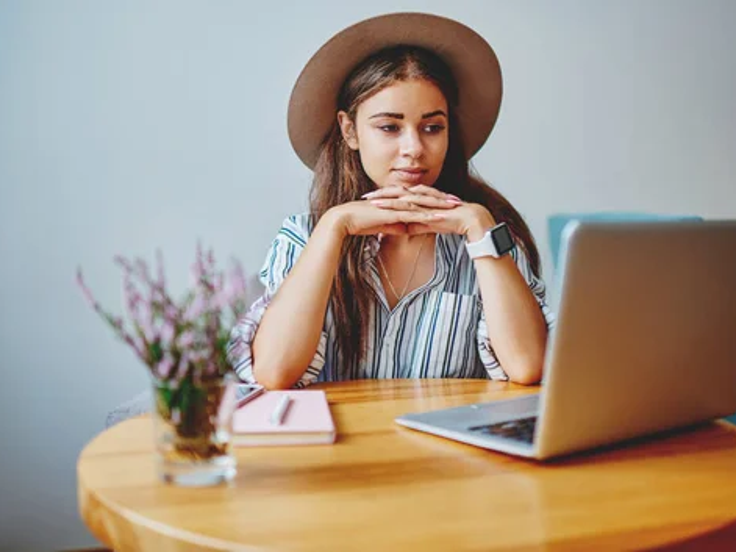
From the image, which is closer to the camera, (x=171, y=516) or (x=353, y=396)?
(x=171, y=516)

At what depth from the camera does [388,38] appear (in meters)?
1.64

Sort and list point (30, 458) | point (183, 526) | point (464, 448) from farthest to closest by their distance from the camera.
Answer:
point (30, 458) > point (464, 448) > point (183, 526)

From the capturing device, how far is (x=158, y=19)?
7.11ft

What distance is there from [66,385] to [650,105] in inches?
82.3

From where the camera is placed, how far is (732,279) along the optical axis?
33.5 inches

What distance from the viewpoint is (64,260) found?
212 centimetres

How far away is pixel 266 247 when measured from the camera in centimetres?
232

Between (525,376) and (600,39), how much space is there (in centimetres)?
178

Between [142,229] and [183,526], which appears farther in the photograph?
[142,229]

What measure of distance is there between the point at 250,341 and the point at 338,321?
0.22 metres

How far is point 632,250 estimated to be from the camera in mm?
743

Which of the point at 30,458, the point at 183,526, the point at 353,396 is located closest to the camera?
the point at 183,526

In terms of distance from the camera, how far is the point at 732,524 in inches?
26.5

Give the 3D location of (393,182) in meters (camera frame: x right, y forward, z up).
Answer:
(0.05, 1.60, 0.18)

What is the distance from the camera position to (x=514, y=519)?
26.7 inches

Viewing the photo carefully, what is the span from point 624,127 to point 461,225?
1.59 meters

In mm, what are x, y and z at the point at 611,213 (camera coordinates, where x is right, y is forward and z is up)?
(805, 2674, 207)

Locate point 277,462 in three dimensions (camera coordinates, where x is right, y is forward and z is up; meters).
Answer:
(-0.09, 0.86, -0.19)

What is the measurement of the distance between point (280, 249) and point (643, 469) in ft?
3.19

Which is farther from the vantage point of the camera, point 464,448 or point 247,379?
point 247,379

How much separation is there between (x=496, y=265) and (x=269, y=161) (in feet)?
3.52

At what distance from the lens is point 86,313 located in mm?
2151
